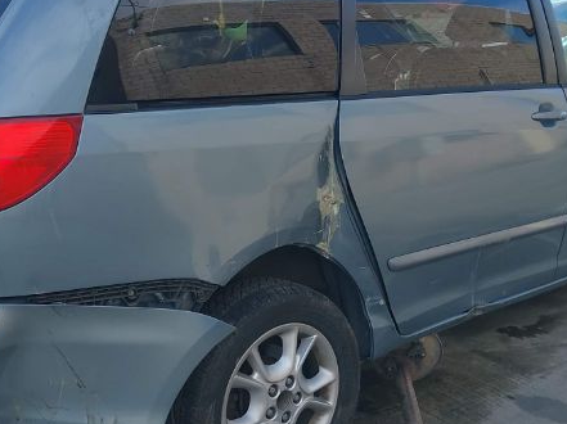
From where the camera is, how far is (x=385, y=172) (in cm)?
294

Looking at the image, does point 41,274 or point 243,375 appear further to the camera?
point 243,375

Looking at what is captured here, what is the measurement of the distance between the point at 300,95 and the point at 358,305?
2.62 ft

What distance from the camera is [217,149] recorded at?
8.13 feet

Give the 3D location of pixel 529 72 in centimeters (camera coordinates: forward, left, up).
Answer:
(356, -103, 59)

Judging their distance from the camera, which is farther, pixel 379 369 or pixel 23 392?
pixel 379 369

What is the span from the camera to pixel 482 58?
11.1 feet

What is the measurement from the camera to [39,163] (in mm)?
2188

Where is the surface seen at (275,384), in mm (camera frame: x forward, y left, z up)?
(2771, 26, -563)

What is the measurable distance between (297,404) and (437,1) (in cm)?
161

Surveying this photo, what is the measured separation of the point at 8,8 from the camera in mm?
2274

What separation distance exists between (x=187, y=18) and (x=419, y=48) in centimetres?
100

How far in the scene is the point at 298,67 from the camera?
9.08ft

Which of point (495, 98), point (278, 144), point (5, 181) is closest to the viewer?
point (5, 181)

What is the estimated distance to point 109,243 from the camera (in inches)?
90.2

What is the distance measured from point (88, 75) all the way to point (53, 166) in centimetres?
28

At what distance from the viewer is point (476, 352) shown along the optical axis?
13.4 ft

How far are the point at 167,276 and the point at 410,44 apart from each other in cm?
133

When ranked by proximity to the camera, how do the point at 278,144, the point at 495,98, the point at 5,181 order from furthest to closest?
1. the point at 495,98
2. the point at 278,144
3. the point at 5,181

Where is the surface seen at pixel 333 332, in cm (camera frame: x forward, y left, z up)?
(289, -17, -41)

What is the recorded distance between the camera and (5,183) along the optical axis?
2.16m

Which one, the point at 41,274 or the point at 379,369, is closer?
the point at 41,274

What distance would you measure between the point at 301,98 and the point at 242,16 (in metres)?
0.33
